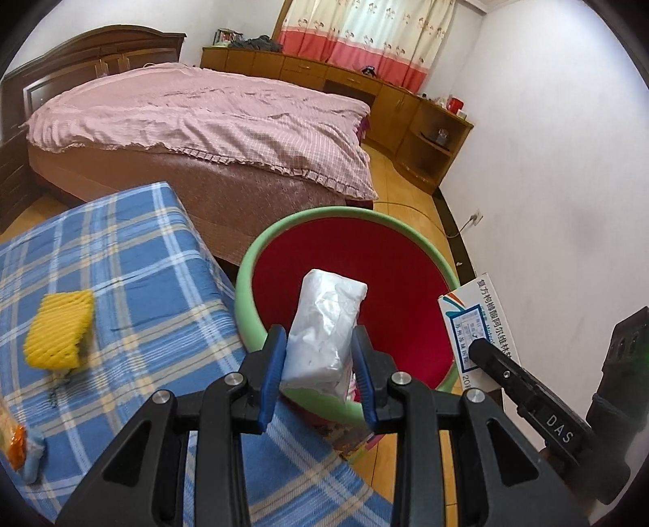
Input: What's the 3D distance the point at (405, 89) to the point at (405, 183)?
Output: 1.17m
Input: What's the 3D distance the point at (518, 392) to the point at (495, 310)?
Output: 0.07m
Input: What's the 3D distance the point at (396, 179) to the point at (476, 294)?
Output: 2.15m
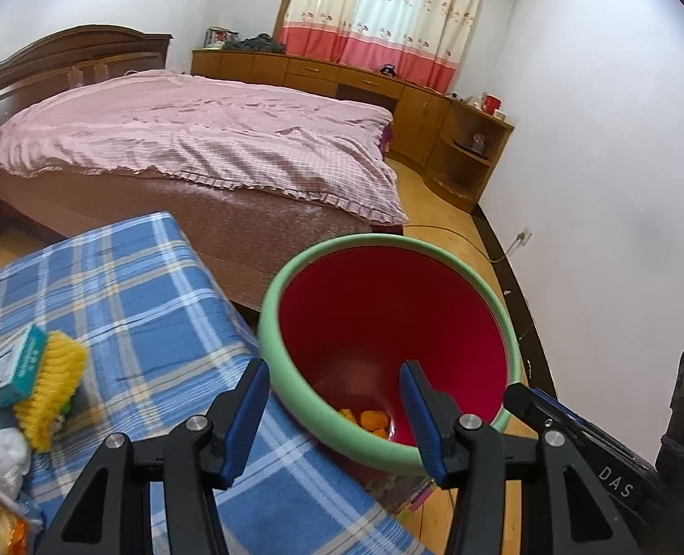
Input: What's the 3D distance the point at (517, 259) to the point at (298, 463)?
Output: 1.59m
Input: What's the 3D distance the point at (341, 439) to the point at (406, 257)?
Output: 0.22m
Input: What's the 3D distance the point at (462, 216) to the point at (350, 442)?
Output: 2.20m
